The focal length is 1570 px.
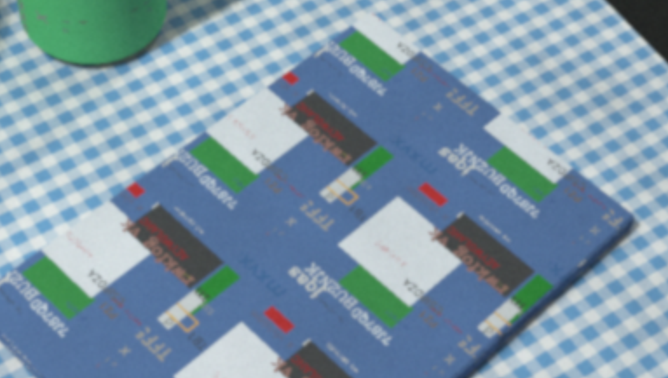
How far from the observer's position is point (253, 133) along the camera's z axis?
72.0cm

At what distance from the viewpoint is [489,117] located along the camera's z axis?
732 millimetres

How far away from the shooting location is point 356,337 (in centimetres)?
65.9

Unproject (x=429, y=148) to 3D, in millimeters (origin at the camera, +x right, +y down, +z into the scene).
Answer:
(44, -18, 719)

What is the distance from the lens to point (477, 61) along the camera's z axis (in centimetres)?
76.4

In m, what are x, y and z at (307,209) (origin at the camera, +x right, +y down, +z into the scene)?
(-0.012, 0.009, 0.696)

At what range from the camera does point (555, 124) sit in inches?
29.28

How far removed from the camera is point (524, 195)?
2.317ft

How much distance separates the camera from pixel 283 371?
64.7cm

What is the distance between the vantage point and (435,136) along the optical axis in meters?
0.724

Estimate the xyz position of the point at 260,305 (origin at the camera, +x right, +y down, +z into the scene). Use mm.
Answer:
(-31, 50, 666)

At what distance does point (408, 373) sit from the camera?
650 mm
